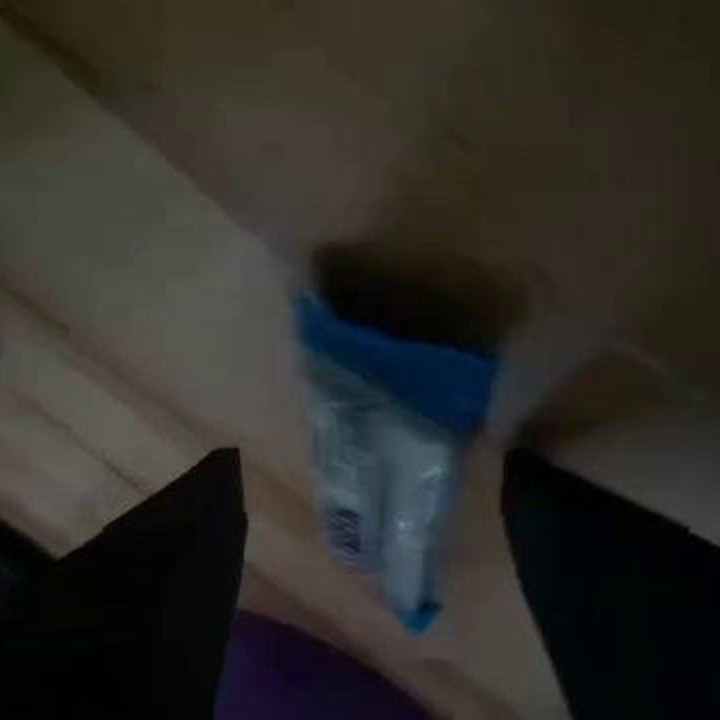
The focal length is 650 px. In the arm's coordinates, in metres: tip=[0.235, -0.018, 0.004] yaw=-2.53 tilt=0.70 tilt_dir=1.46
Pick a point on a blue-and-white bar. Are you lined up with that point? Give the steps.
Blue-and-white bar: pixel (385, 481)
Where the gripper would land, going straight down: (398, 463)
Offset right in the image ≈ -0.002 m
Offset up in the image ≈ -0.007 m
Image right, in the arm's axes = (cos(yaw), sin(yaw)) = (cos(-2.53), sin(-2.53)) = (-0.819, -0.574)
Image up, in the arm's axes = (-sin(yaw), cos(yaw)) = (0.574, -0.819)
Move = offset right × image right + offset up × image up = -0.002 × (-0.819, -0.574) + (-0.007) × (0.574, -0.819) = (-0.002, 0.007) m
Target = tip + move = (0.235, -0.018) + (-0.002, 0.007) = (0.233, -0.011) m
Length of the move = √((-0.002)² + 0.007²) = 0.007 m
Lined up (within 0.02 m)? 0.007 < 0.02, so yes
